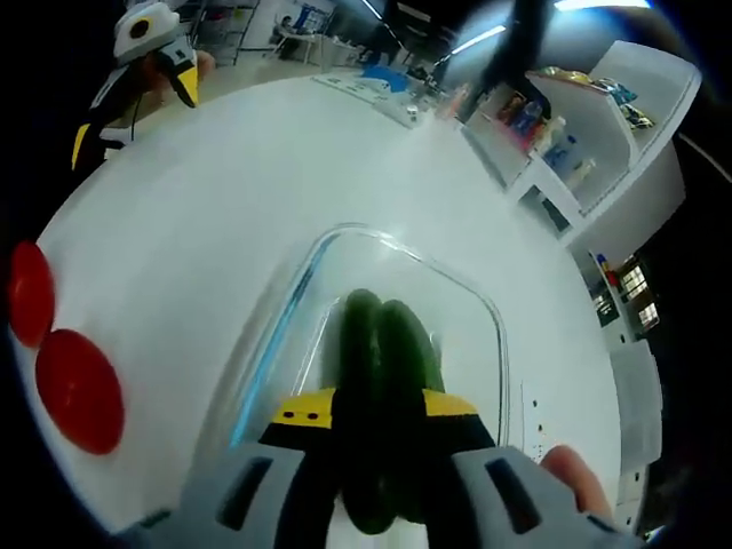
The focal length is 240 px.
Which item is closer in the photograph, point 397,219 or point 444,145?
point 397,219

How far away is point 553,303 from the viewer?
0.386m

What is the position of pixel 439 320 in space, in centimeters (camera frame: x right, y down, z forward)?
(5.7, 4.2, 21.5)

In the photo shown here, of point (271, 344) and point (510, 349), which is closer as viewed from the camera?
point (271, 344)

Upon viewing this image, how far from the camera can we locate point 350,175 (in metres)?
0.289

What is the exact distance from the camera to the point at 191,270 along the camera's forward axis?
0.446 ft

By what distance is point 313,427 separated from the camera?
0.072m

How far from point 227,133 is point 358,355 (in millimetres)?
319

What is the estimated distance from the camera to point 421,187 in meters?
0.361

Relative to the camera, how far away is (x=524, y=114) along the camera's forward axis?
674 millimetres

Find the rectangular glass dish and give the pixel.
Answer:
[492,332]

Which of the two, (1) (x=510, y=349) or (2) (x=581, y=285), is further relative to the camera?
(2) (x=581, y=285)

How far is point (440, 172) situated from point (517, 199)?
1.300 ft

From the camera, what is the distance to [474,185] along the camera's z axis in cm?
50.9

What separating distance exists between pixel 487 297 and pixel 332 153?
281 mm

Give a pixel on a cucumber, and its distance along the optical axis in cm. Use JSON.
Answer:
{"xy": [364, 378], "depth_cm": 10.9}

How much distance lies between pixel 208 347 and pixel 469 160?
78.0cm

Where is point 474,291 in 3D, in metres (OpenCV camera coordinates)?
(0.114, 0.018, 0.269)

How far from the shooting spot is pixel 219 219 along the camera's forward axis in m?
0.168
